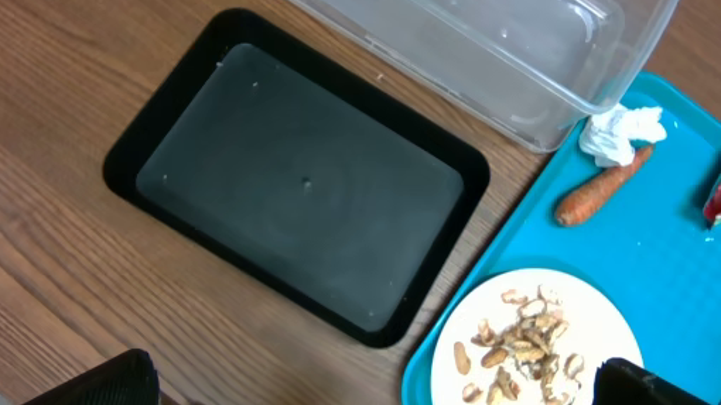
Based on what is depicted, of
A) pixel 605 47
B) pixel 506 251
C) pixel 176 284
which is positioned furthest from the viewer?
pixel 605 47

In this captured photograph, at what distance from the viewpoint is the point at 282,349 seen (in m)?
0.374

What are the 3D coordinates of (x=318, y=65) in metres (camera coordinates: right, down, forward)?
(-0.036, -0.120, 0.409)

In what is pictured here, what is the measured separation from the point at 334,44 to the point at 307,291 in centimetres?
22.7

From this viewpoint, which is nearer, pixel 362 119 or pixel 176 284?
pixel 176 284

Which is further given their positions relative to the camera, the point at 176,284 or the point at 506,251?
the point at 506,251

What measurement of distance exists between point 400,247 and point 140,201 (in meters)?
0.221

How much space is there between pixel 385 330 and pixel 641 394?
316 mm

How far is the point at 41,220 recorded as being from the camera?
377mm

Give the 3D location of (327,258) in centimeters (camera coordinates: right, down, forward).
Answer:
(-2.8, 4.8, 39.1)

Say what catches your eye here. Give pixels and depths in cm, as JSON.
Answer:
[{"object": "black tray", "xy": [300, 191], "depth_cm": 40.0}]

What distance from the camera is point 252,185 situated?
15.64 inches

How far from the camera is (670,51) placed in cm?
46.9

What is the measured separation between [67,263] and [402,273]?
0.892 feet

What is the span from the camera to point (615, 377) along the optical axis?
0.086 m

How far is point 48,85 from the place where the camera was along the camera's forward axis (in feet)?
1.309

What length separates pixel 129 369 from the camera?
8.6 centimetres

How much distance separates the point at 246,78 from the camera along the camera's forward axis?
0.416 metres
